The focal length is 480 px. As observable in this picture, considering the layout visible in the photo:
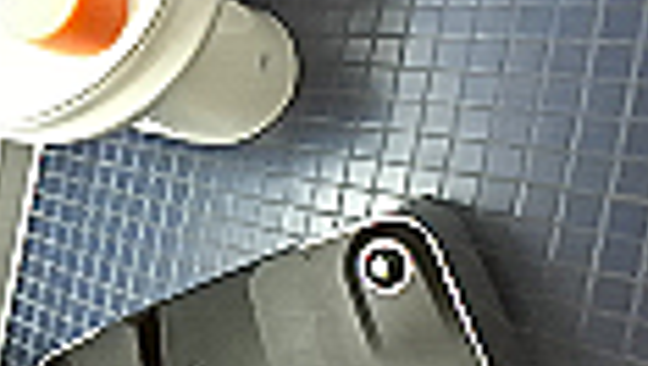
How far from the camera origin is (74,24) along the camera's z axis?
1.377 ft

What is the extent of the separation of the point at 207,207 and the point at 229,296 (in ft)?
1.017

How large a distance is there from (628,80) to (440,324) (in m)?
0.458

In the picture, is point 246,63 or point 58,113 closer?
point 58,113

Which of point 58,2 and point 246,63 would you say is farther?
point 246,63

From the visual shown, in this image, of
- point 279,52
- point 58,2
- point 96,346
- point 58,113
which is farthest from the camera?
point 279,52

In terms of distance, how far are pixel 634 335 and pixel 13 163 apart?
3.923ft

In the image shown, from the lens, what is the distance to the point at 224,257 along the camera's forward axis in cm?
90.8

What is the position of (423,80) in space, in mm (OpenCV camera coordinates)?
(158, -165, 807)

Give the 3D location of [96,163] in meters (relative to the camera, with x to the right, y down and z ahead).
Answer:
(-0.509, -0.044, 1.031)

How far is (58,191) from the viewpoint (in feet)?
3.500

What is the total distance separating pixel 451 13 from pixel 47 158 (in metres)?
0.932

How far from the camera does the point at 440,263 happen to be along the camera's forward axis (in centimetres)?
52.2

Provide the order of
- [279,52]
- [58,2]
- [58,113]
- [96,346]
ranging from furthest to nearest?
[279,52] > [96,346] > [58,113] > [58,2]

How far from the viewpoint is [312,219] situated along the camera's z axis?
85.2 centimetres

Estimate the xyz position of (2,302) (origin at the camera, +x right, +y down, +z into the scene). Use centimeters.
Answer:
(-76.5, 28.5, 106.4)

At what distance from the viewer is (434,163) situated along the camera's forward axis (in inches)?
31.14

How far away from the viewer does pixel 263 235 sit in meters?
0.883

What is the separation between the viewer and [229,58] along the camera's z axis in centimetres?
73.9

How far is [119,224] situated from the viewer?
0.998 m

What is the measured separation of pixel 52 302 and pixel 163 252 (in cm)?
34.2

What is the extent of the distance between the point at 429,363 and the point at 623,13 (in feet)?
1.841
